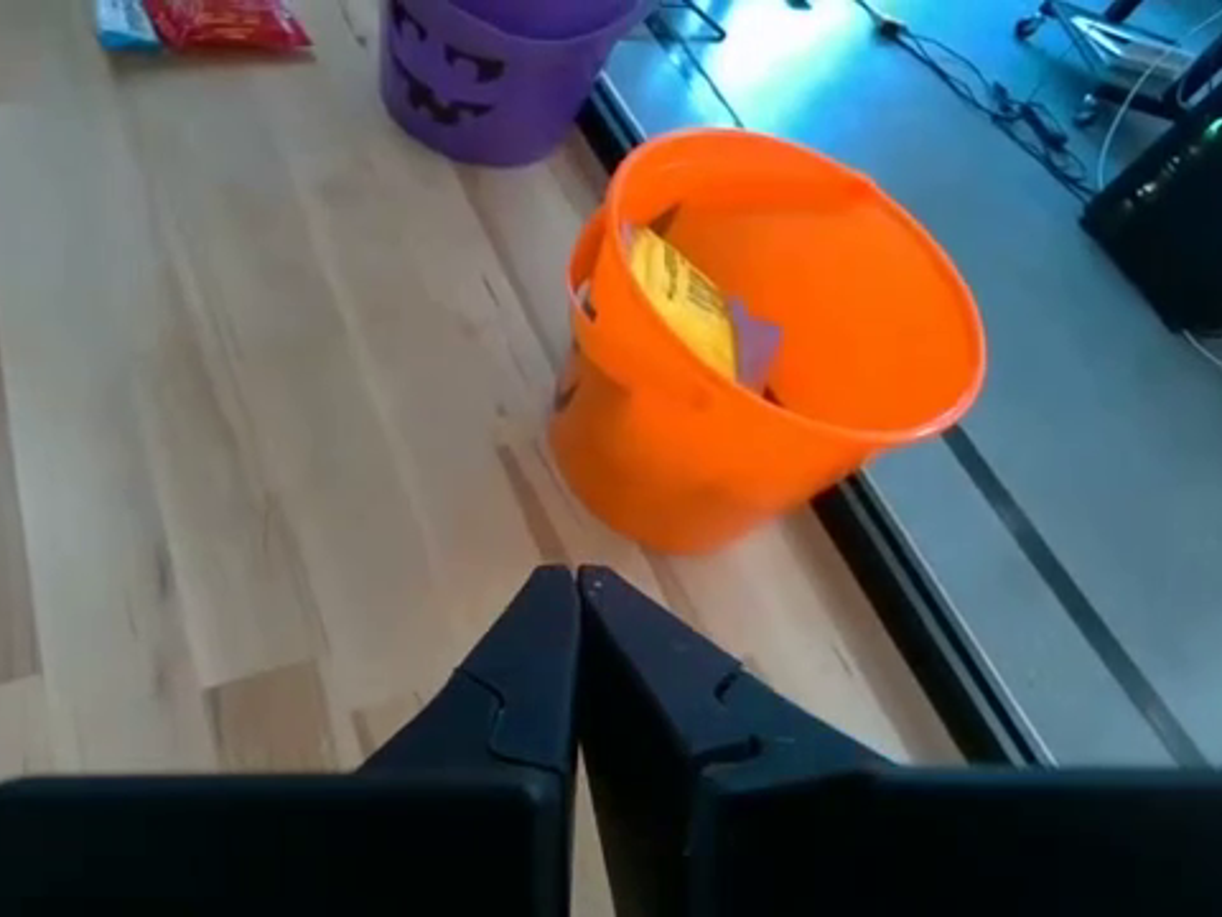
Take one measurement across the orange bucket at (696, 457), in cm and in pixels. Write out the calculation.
Actual size ≈ 13.8 cm
Edges: (643, 145), (821, 489)
Size in the image = √((821 − 643)² + (489 − 145)²) = 387 px
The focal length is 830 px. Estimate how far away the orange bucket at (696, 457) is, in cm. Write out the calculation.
Distance from the camera = focal length × actual size ÷ size in the image = 830 × 13.8 ÷ 387 = 29.6 cm
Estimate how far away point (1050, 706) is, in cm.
146.2
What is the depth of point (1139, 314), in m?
2.251
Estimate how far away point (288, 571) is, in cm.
29.9
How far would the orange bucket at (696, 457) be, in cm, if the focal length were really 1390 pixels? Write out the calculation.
Distance from the camera = focal length × actual size ÷ size in the image = 1390 × 13.8 ÷ 387 = 49.6 cm
